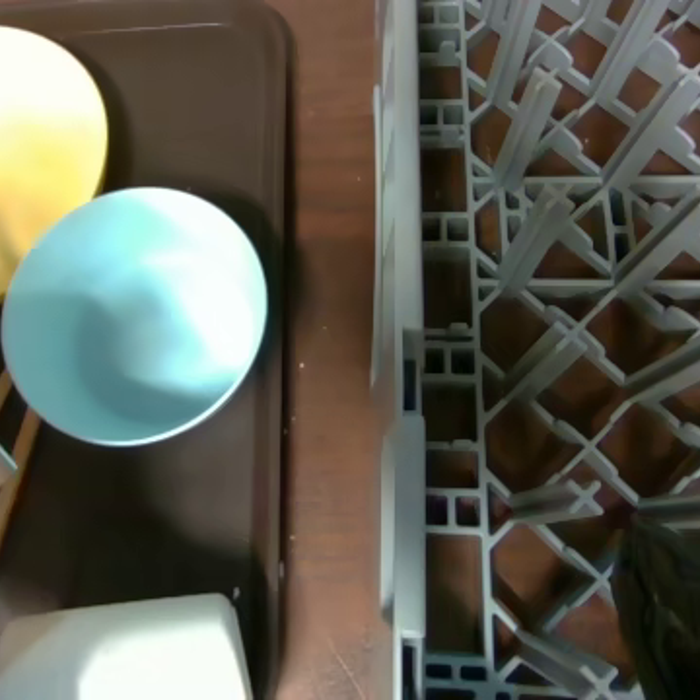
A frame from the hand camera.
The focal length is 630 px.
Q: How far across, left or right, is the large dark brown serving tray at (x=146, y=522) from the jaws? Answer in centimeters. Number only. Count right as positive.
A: -6.8
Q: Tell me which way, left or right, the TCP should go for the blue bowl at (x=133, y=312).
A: left
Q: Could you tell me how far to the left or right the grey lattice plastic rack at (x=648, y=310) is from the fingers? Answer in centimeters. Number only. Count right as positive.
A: 16.5
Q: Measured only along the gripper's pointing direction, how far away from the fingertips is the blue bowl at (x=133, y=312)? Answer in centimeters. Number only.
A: 22.4
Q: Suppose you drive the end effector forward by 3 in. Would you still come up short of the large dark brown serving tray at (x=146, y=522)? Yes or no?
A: Yes.
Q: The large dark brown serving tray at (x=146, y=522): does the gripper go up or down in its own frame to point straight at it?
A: down
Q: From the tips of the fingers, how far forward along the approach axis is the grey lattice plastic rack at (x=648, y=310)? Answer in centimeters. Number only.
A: 20.1
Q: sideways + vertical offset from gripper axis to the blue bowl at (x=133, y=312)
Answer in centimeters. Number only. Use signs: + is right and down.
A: [-8.0, 4.5]
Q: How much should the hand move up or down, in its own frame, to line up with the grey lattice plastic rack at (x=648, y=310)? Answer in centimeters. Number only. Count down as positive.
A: 3.4
